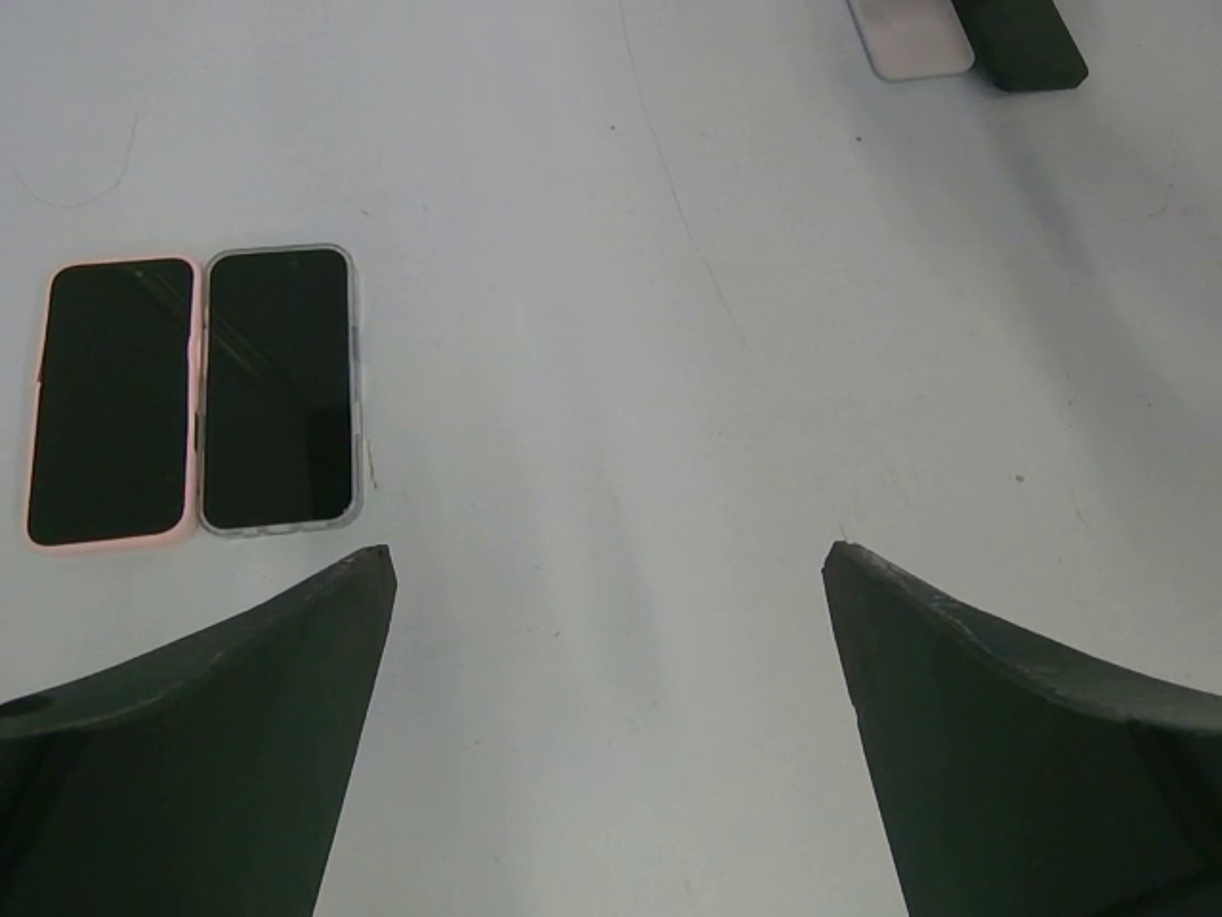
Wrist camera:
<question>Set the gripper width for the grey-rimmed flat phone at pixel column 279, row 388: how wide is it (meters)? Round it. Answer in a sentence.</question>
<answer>The real-world width of the grey-rimmed flat phone at pixel column 279, row 388 is close to 0.07 m.</answer>
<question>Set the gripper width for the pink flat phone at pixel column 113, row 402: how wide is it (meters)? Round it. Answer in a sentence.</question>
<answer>The real-world width of the pink flat phone at pixel column 113, row 402 is close to 0.07 m.</answer>
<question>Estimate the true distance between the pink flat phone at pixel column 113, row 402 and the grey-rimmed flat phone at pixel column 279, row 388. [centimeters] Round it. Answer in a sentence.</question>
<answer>Measured in 3D, the distance from the pink flat phone at pixel column 113, row 402 to the grey-rimmed flat phone at pixel column 279, row 388 is 8 cm.</answer>
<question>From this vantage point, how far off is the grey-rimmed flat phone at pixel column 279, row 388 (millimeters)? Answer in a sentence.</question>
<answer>The grey-rimmed flat phone at pixel column 279, row 388 appears at a camera distance of 366 mm.</answer>
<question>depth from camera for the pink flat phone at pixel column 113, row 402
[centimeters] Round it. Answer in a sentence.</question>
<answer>The pink flat phone at pixel column 113, row 402 is at a depth of 36 cm.</answer>
